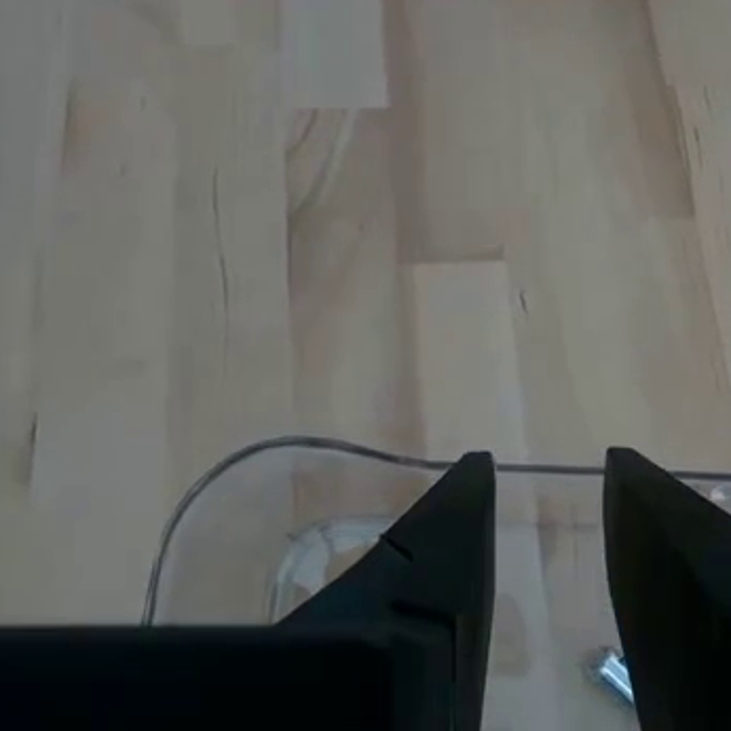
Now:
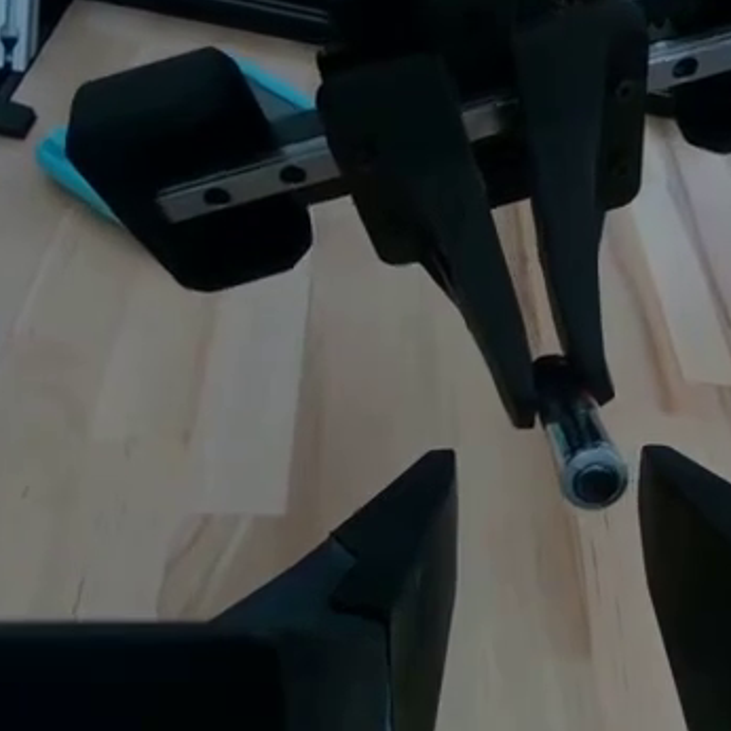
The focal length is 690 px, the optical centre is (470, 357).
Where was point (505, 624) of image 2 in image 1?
[611, 192]
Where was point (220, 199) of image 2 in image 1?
out of view
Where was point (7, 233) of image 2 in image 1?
out of view
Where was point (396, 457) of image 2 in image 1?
[488, 47]
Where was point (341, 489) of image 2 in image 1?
[438, 79]
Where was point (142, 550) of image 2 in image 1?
[262, 142]
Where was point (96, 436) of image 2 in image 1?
[192, 43]
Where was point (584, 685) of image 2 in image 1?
[688, 240]
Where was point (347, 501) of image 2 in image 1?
[446, 90]
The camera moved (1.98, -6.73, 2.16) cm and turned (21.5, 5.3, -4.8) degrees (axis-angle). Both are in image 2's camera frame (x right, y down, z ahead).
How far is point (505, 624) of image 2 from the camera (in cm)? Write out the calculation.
Match in image 1: (611, 192)
Lens distortion: small
Without the rotation = (611, 192) rotated by (-21.5, -5.3, 4.8) degrees = (545, 464)
Shift in y = 464 - 624 = -160 px
Pixels from centre = 464 - 357 = 107 px
Depth = (focal length * move down - pixels from centre * move ahead) / shift = (690 * (-6.73) - 107 * 2.16) / (-160) = (-4643.7 - 231.12) / (-160) = -4874.82 / (-160) = 30.5 cm
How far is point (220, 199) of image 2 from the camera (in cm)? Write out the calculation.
Match in image 1: out of view, so can't triangulate
Estimated depth: about 17.0 cm
